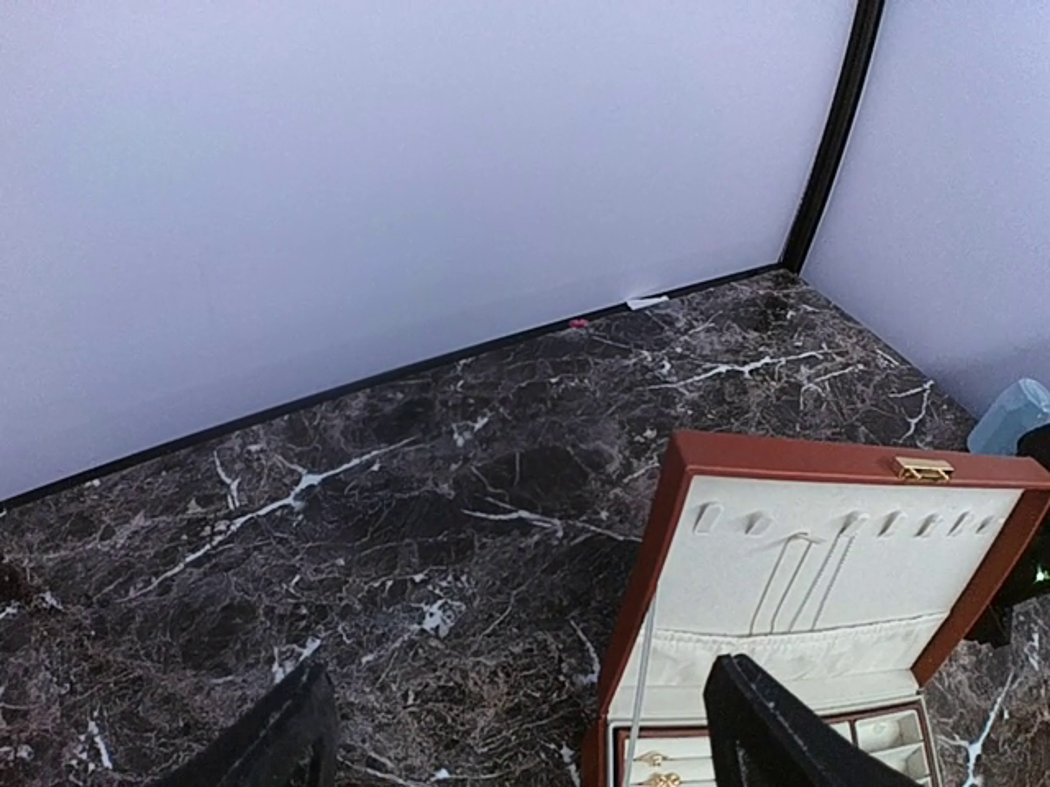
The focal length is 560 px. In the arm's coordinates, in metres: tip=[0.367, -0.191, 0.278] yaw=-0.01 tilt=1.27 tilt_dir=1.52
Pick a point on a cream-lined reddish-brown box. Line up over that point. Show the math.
Cream-lined reddish-brown box: pixel (840, 564)
Where the gripper would land: below the picture
Error right in the picture ≈ 0.172 m
Error up in the picture ≈ 0.091 m
Picture right, in the arm's axes = (cos(yaw), sin(yaw)) = (cos(-0.01), sin(-0.01)) = (1.000, -0.010)
Picture up, in the arm's axes = (-sin(yaw), cos(yaw)) = (0.010, 1.000)
Move = error right × picture right + error up × picture up = 0.172 × (1.000, -0.010) + 0.091 × (0.010, 1.000) = (0.173, 0.089) m
New position = tip + move = (0.367, -0.191) + (0.173, 0.089) = (0.540, -0.102) m
Length of the move = √(0.173² + 0.089²) = 0.195 m
Lined up already (within 0.02 m)? 0.195 ≥ 0.02, so no
